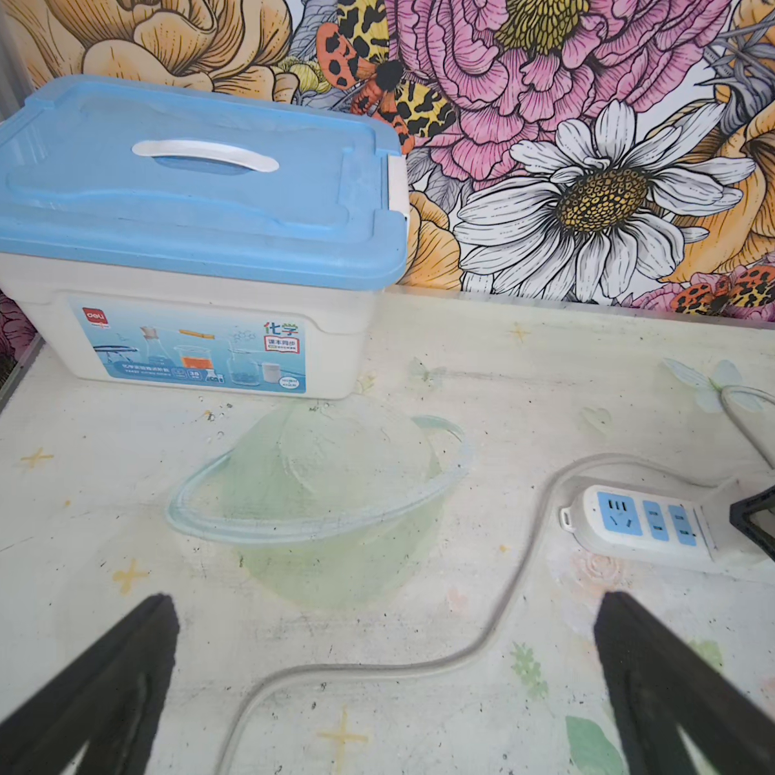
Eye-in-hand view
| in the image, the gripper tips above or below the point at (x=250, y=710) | Above. |
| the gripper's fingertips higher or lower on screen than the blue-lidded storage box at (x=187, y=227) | Lower. |
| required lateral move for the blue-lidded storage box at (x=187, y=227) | Left. |
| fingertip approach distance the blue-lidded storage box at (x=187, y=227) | 24.9 cm. |
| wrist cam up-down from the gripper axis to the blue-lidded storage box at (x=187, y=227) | Up by 3.7 cm. |
